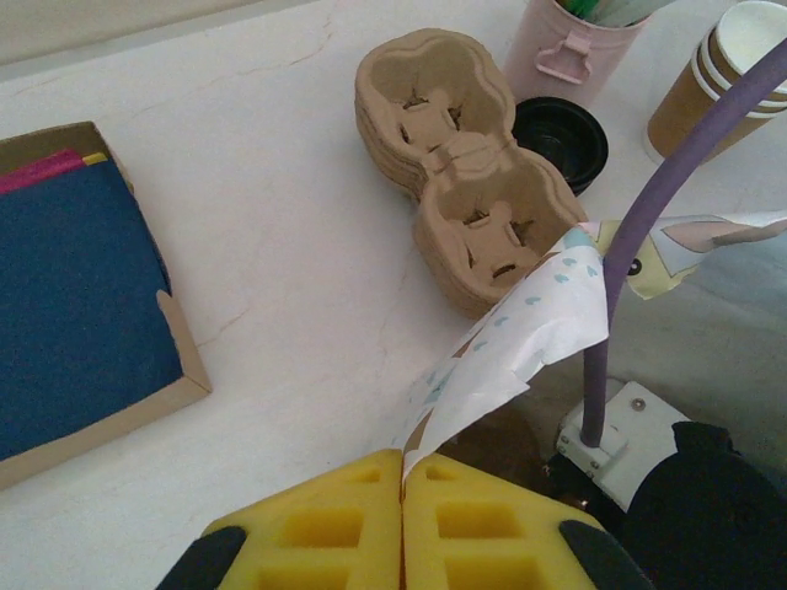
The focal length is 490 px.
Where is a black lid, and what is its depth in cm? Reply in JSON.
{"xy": [560, 129], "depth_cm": 41.5}
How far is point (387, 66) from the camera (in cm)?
35.5
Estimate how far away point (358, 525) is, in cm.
7.1
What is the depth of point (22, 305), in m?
0.329
